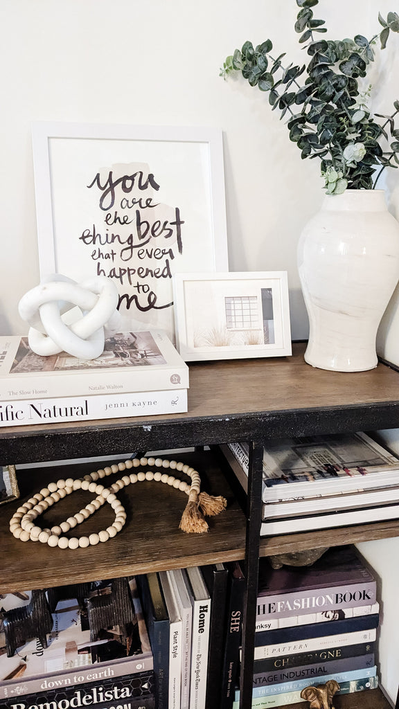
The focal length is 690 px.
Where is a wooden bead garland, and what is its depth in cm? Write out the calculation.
Location: (108, 496)
Opposite edges: (10, 521), (223, 498)
Apparent span = sqrt((223 - 10)^2 + (521 - 498)^2) = 214 px
Physical span ≈ 35.6 cm
Distance from the camera = focal length * physical span / apparent span = 690 * 35.6 / 214 = 114.8 cm
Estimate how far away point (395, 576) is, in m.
1.32
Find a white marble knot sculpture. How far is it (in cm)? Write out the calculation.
Location: (62, 302)
Opposite edges: (23, 319), (116, 310)
Apparent span = sqrt((116 - 23)^2 + (319 - 310)^2) = 93 px
Physical span ≈ 14.0 cm
Distance from the camera = focal length * physical span / apparent span = 690 * 14.0 / 93 = 103.9 cm
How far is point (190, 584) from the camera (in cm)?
120.6
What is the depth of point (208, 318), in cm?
123.5
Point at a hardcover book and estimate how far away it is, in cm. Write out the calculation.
Location: (307, 682)
Opposite edges: (234, 696), (376, 672)
Apparent span = sqrt((376 - 234)^2 + (696 - 672)^2) = 144 px
Physical span ≈ 27.6 cm
Distance from the camera = focal length * physical span / apparent span = 690 * 27.6 / 144 = 132.2 cm
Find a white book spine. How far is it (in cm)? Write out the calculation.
Location: (314, 618)
Opposite edges: (255, 626), (378, 608)
Apparent span = sqrt((378 - 255)^2 + (626 - 608)^2) = 124 px
Physical span ≈ 23.4 cm
Distance from the camera = focal length * physical span / apparent span = 690 * 23.4 / 124 = 130.2 cm
